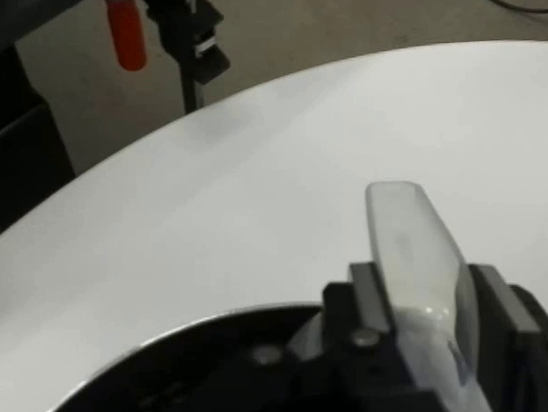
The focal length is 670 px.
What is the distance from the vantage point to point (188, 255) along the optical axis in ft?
1.178

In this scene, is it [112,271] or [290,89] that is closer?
[112,271]

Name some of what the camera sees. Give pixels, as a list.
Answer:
- pot [142, 399]

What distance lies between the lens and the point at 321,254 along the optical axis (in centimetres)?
36.7

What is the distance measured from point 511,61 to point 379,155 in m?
0.117

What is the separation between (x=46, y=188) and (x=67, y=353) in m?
0.230

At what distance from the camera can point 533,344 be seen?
13.0 cm

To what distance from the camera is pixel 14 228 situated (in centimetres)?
35.3

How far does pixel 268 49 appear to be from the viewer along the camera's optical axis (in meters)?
1.324

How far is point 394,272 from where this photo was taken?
17.3cm

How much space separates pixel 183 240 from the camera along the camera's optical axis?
36.2 cm

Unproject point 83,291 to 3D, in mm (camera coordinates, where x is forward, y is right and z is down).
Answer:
(345, -98, 44)

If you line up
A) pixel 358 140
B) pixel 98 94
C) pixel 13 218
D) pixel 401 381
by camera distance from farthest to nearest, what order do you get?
pixel 98 94
pixel 13 218
pixel 358 140
pixel 401 381

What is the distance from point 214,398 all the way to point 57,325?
0.252 meters

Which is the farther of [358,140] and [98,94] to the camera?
[98,94]

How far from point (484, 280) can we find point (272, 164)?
23.4cm

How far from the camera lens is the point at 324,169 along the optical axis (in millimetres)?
387

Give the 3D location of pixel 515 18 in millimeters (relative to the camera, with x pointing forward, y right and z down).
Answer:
(1437, 518, -401)
